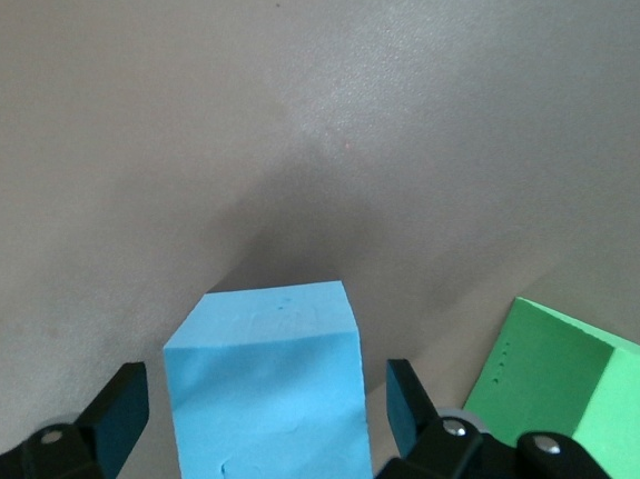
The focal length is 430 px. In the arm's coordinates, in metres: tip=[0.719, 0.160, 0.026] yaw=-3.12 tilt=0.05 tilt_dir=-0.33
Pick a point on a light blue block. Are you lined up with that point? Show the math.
Light blue block: pixel (264, 362)
Going straight down, the gripper lands at: (266, 370)
Offset right in the image ≈ 0.002 m
Offset up in the image ≈ 0.017 m
Image right, in the arm's axes = (cos(yaw), sin(yaw)) = (cos(-3.12), sin(-3.12)) = (-1.000, -0.022)
Image up, in the arm's axes = (-sin(yaw), cos(yaw)) = (0.022, -1.000)
Move = offset right × image right + offset up × image up = 0.002 × (-1.000, -0.022) + 0.017 × (0.022, -1.000) = (-0.002, -0.017) m
New position = tip + move = (0.719, 0.160) + (-0.002, -0.017) = (0.717, 0.143) m
Distance to move = √((-0.002)² + (-0.017)²) = 0.017 m
Lined up (within 0.02 m)? 0.017 < 0.02, so yes
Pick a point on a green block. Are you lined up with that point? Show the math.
Green block: pixel (558, 373)
Going straight down, the gripper lands at: (266, 370)
Offset right in the image ≈ 0.103 m
Offset up in the image ≈ 0.004 m
Image right, in the arm's axes = (cos(yaw), sin(yaw)) = (cos(-3.12), sin(-3.12)) = (-1.000, -0.022)
Image up, in the arm's axes = (-sin(yaw), cos(yaw)) = (0.022, -1.000)
Move = offset right × image right + offset up × image up = 0.103 × (-1.000, -0.022) + 0.004 × (0.022, -1.000) = (-0.103, -0.006) m
New position = tip + move = (0.719, 0.160) + (-0.103, -0.006) = (0.616, 0.154) m
Distance to move = √((-0.103)² + (-0.006)²) = 0.103 m
Lined up (within 0.02 m)? 0.103 ≥ 0.02, so no
